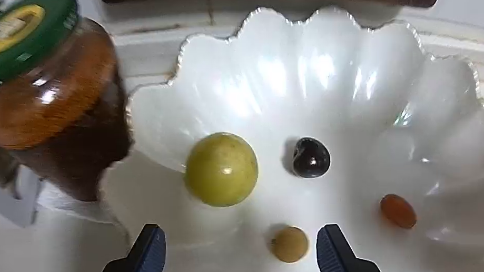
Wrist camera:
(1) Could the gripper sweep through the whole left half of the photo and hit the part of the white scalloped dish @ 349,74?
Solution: no
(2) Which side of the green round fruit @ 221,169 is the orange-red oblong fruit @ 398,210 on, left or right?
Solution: right
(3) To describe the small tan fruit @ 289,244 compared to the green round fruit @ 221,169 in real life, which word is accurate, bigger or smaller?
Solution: smaller
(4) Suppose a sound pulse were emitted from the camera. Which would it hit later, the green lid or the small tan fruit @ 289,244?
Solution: the small tan fruit
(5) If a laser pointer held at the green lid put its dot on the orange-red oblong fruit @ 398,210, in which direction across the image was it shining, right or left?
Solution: right
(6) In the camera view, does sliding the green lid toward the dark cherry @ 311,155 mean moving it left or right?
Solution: right
